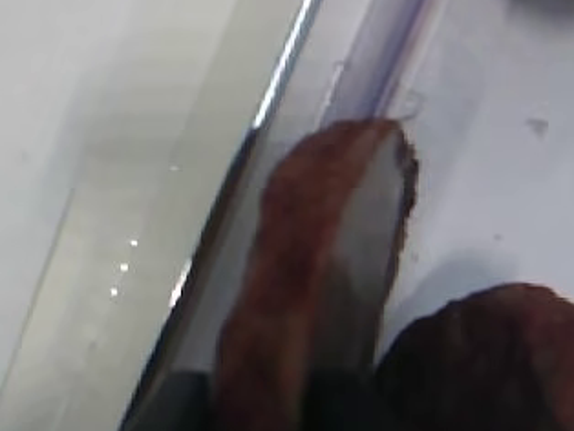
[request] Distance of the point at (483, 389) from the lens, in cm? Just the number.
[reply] 14
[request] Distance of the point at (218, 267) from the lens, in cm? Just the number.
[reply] 19
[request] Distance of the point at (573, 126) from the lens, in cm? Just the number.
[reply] 21
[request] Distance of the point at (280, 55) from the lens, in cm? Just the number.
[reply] 19
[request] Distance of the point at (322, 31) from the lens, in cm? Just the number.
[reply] 19
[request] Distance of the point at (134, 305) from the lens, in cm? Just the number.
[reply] 19
